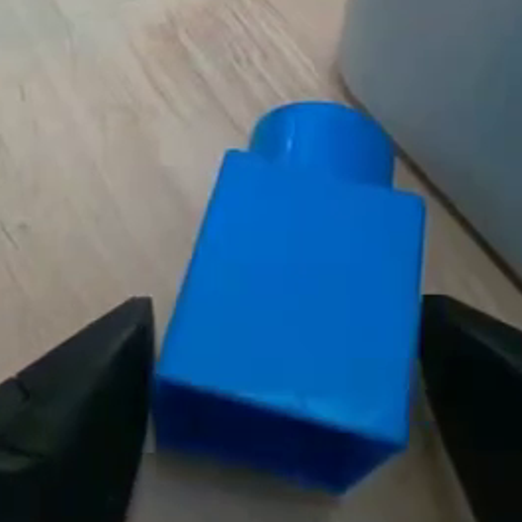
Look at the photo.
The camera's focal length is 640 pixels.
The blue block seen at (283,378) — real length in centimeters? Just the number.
6.0
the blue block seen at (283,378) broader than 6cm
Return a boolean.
False
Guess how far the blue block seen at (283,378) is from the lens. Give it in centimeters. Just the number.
8.1
